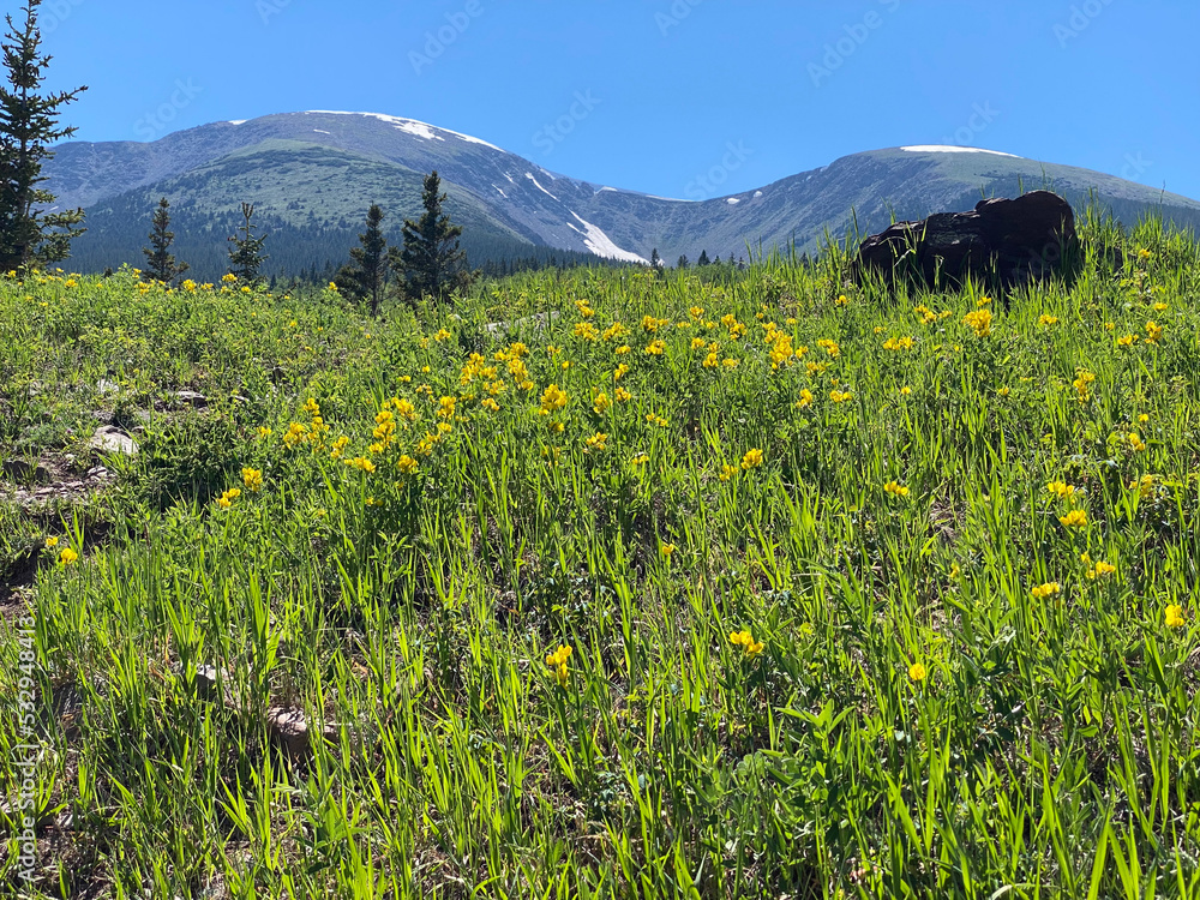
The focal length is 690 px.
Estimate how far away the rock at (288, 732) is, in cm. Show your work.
Opposite edges: (292, 708), (292, 758)
Physical size: about 22.1 cm
Size in pixels = 758 - 708 = 50 px
Depth = focal length * physical size / size in pixels = 690 * 22.1 / 50 = 305.0 cm
